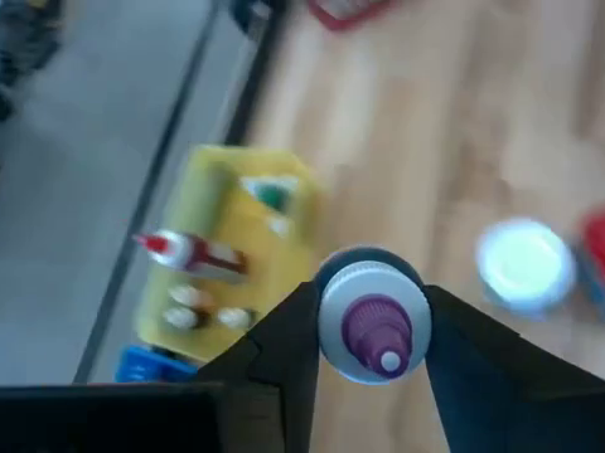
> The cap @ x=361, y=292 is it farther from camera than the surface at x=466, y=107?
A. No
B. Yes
A. No
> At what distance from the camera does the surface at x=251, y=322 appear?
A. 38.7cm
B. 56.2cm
A. 38.7cm
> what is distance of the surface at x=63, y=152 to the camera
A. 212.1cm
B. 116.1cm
A. 212.1cm
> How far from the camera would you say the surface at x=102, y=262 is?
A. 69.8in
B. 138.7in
A. 69.8in
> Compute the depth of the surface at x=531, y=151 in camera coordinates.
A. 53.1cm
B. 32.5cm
B. 32.5cm
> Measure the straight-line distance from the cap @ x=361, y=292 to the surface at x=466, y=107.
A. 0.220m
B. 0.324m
B. 0.324m
